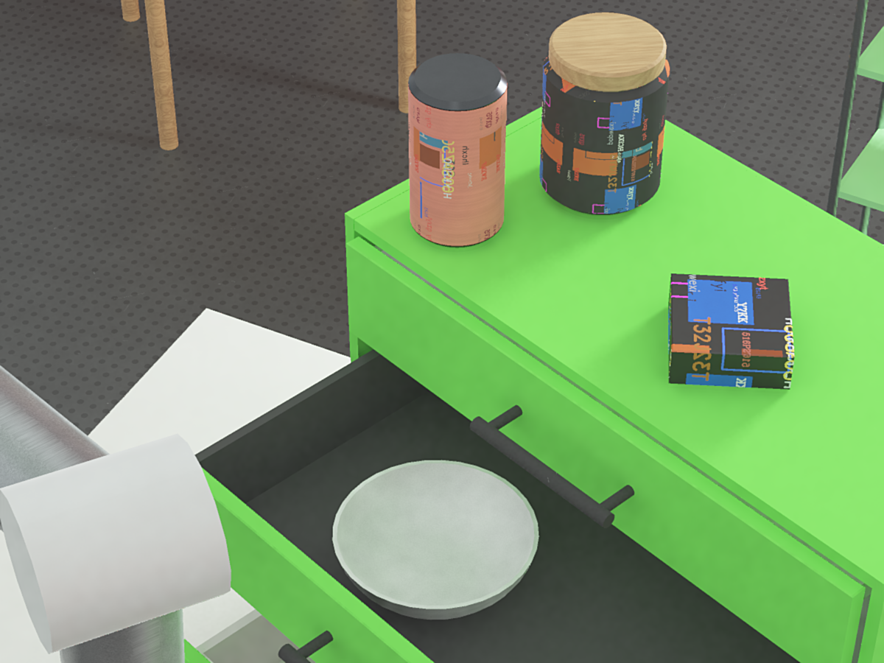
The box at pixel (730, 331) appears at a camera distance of 4.5 feet.
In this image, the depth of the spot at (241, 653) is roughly 5.4 feet.
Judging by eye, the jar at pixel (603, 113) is 4.7 feet from the camera.
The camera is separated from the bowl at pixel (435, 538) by 5.0 feet.
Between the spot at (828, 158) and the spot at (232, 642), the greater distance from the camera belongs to the spot at (828, 158).
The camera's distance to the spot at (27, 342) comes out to 9.6 feet.
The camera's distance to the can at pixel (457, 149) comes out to 4.6 feet.
